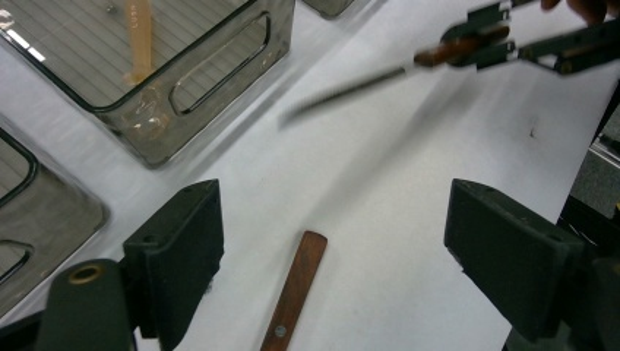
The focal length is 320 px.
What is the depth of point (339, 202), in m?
0.223
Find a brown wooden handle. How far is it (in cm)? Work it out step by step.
Position in the image: (313, 244)
Opposite edges: (282, 289), (304, 297)
Apparent span = √((304 - 282)² + (297 - 289)²) = 23 px
Physical span ≈ 1.4 cm
Distance = focal length × physical span / apparent span = 320 × 1.4 / 23 = 19.5 cm
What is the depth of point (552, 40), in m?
0.185
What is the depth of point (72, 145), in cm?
21.4
